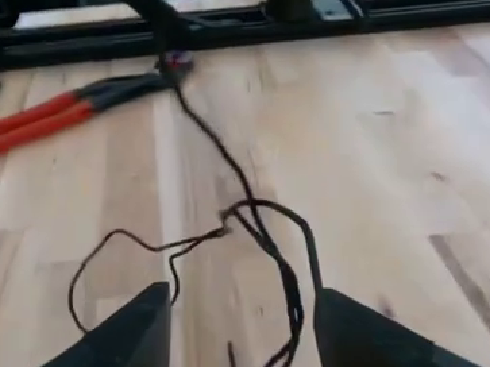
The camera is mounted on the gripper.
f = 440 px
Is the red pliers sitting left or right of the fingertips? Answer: left
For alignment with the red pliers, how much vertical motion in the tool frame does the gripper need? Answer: 16 millimeters up
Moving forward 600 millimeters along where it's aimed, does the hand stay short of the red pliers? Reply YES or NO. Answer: NO
